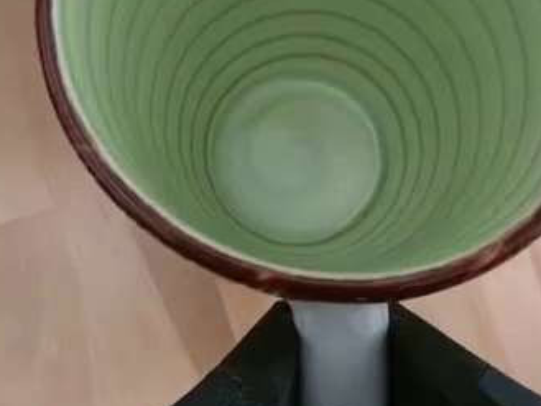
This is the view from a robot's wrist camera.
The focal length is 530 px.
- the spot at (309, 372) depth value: 88 mm
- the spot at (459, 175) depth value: 122 mm
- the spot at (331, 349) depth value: 88 mm
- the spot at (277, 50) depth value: 154 mm
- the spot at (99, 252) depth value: 186 mm
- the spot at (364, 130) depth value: 166 mm
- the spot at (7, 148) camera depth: 190 mm
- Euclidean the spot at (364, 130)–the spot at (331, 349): 92 mm
